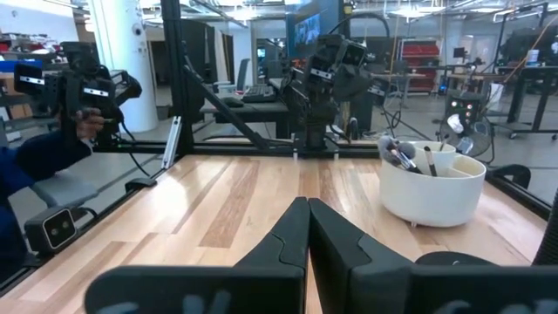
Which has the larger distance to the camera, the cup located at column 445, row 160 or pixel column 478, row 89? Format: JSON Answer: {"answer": "pixel column 478, row 89"}
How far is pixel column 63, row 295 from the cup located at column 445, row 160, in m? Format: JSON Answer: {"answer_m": 0.53}
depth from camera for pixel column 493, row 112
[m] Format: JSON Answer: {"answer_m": 4.00}
